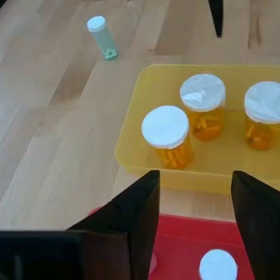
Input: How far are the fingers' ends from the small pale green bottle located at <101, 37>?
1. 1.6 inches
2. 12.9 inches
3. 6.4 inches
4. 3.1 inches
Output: 2.
